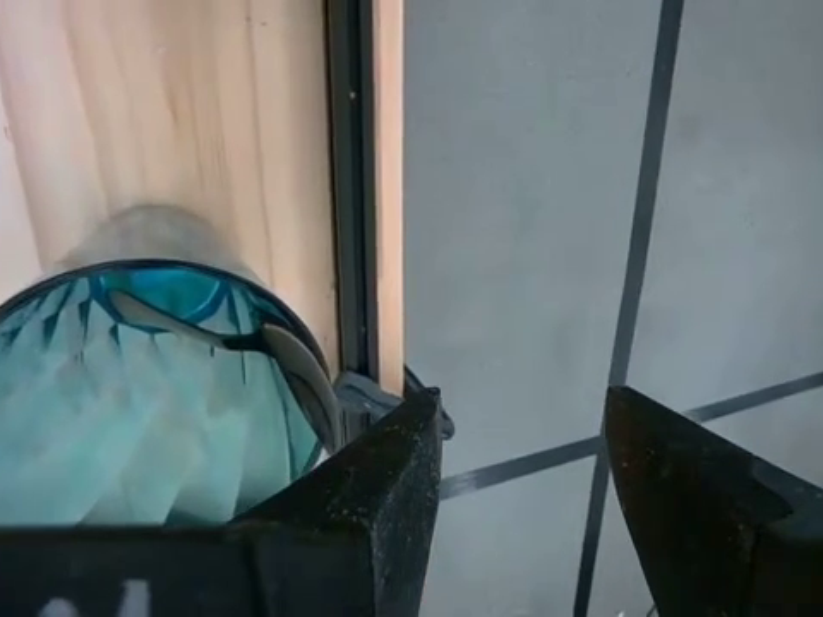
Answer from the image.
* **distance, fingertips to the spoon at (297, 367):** 8.2 centimetres.
